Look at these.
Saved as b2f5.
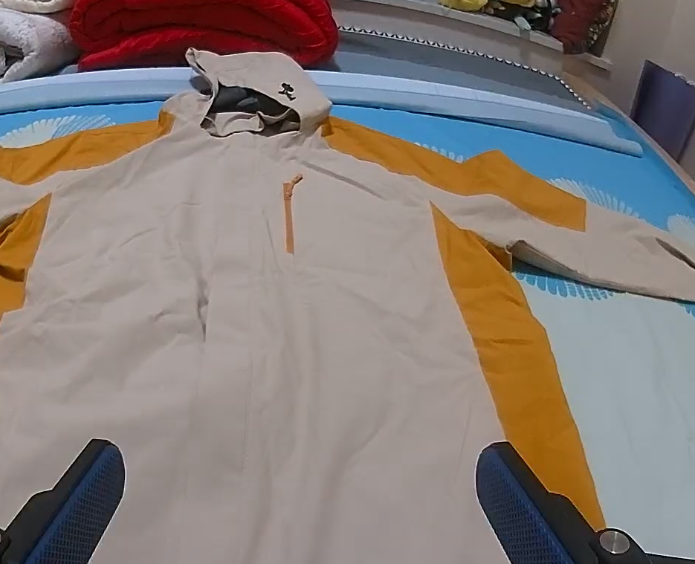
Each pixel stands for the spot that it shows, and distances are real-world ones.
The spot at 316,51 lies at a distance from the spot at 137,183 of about 21.6 inches.
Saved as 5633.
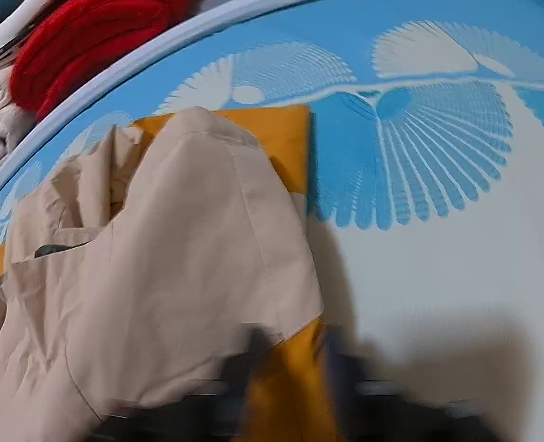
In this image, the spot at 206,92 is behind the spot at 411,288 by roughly 7.4 inches.
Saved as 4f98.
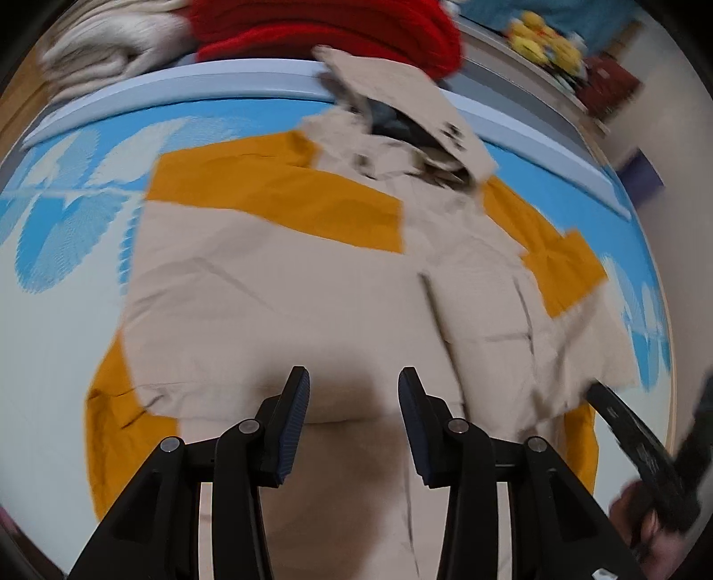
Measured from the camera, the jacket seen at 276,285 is 9.1 inches away.
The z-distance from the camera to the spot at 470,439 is 2.4 inches.
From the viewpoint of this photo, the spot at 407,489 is 7.7 inches away.
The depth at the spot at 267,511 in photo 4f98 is 6.5 inches.
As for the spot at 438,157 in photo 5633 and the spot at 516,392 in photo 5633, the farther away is the spot at 438,157 in photo 5633.
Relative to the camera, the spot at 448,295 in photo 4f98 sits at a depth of 9.3 inches.
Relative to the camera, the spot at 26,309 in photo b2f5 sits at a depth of 13.7 inches.
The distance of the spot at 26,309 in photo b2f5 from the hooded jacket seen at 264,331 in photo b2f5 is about 8.9 inches.
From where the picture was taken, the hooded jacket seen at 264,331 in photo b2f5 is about 14.9 inches away.
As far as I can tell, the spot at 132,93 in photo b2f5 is 28.9 inches from the camera.
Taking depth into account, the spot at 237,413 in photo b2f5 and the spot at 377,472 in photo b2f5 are 4.3 inches apart.
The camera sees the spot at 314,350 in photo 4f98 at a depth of 8.7 inches.
